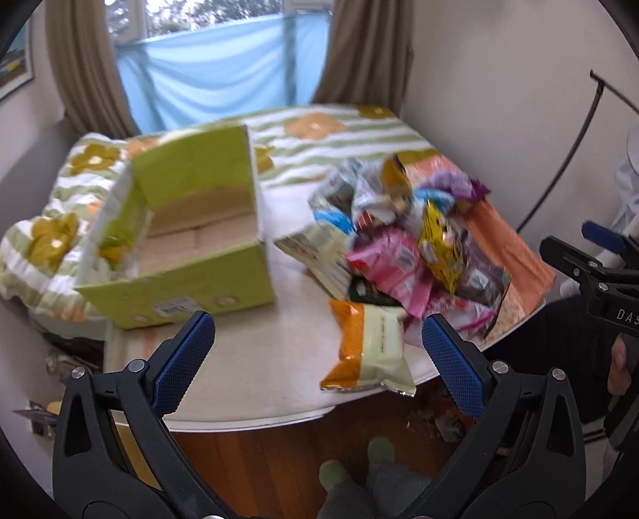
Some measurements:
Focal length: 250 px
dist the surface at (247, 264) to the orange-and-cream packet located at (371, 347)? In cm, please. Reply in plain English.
Straight-line distance, the surface at (247, 264) to the orange-and-cream packet located at (371, 347): 15 centimetres.
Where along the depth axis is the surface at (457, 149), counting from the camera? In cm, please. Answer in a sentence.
From the viewpoint of this photo, the surface at (457, 149) is 101 centimetres away.
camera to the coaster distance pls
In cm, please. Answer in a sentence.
No coaster in view, so I can't say.
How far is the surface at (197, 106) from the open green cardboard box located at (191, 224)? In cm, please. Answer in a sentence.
The segment joining the surface at (197, 106) and the open green cardboard box located at (191, 224) has a length of 122 centimetres.
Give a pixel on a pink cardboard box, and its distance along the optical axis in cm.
I can't answer that: there isn't a pink cardboard box in the photo.
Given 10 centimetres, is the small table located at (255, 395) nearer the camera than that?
no
